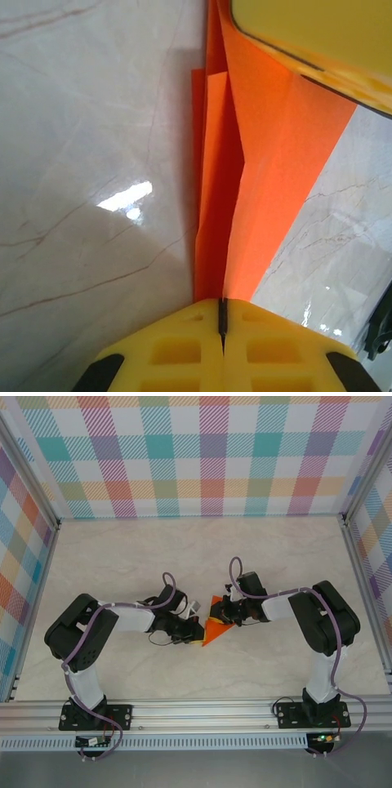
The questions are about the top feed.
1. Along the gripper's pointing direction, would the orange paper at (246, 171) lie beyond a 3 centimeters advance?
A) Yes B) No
B)
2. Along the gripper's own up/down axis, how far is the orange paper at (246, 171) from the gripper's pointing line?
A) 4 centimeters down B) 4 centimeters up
B)
